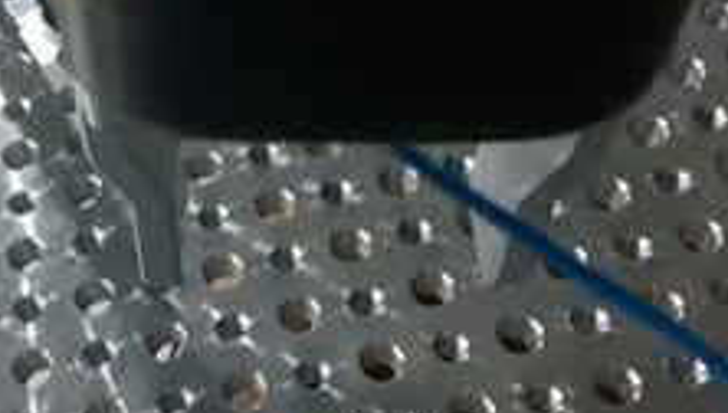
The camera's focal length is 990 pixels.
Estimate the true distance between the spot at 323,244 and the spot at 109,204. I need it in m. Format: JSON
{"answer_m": 0.050}

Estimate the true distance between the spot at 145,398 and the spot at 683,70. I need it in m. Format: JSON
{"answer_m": 0.142}

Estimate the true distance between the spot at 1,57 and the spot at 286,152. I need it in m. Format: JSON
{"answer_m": 0.081}

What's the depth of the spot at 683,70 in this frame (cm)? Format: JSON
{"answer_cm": 23.9}

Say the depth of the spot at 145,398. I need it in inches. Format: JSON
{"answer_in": 7.7}

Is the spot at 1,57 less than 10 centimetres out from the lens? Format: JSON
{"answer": false}

